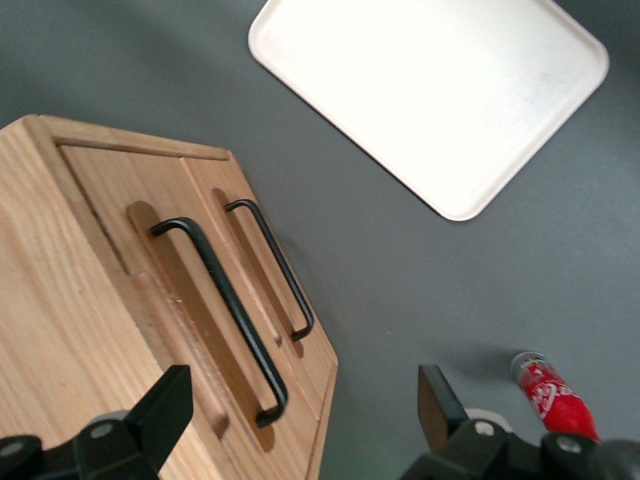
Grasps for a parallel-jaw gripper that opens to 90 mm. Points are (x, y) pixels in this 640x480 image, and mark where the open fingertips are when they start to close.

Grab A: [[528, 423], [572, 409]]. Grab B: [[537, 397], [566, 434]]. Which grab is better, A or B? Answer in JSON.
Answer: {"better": "B", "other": "finger_hits_object"}

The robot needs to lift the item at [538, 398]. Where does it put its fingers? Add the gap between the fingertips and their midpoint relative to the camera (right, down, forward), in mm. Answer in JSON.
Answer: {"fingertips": [[529, 410], [560, 427]], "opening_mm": 41, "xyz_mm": [255, 207, 441]}

